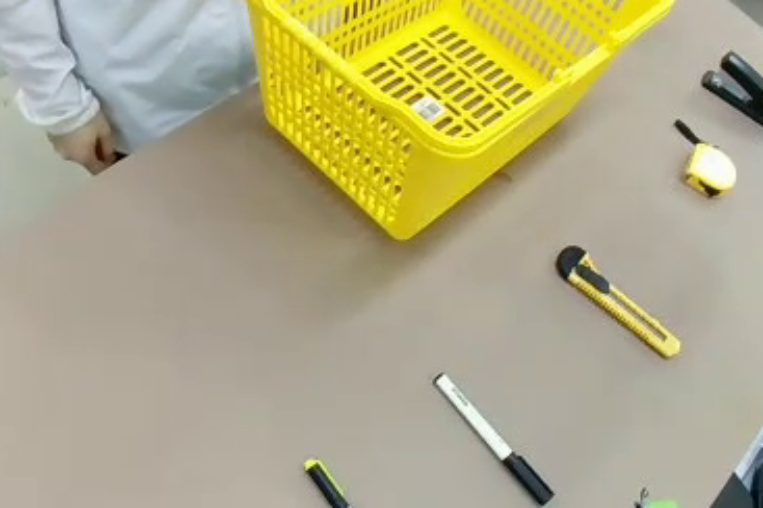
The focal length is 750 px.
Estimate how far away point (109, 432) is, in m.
0.553
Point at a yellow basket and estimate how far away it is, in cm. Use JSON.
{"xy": [437, 21], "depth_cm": 81.0}
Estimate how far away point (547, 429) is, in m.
0.619
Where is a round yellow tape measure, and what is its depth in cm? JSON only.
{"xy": [709, 169], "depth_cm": 76.5}
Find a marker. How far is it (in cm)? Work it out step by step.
Position in the image: (520, 469)
Endpoints: (438, 375), (547, 500)
Size in the image = √((547 − 438)² + (500 − 375)²) = 166 px
True size ≈ 13.7 cm
Depth = focal length × true size / size in the image = 750 × 13.7 / 166 = 61.9 cm
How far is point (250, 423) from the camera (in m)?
0.577
